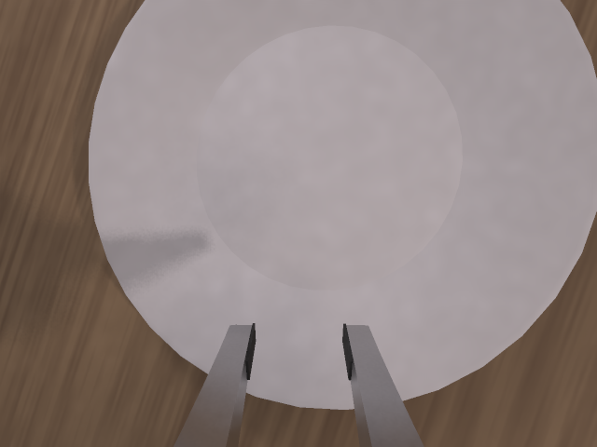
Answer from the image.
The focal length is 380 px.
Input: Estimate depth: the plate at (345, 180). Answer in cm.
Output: approximately 19.9 centimetres
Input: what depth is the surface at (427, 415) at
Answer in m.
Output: approximately 0.192 metres
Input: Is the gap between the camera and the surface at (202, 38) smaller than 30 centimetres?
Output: yes
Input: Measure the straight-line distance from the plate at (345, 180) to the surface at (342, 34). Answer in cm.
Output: approximately 7.8 centimetres
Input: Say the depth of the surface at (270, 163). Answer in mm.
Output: approximately 207 millimetres
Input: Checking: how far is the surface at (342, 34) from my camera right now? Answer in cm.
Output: approximately 20.2 centimetres
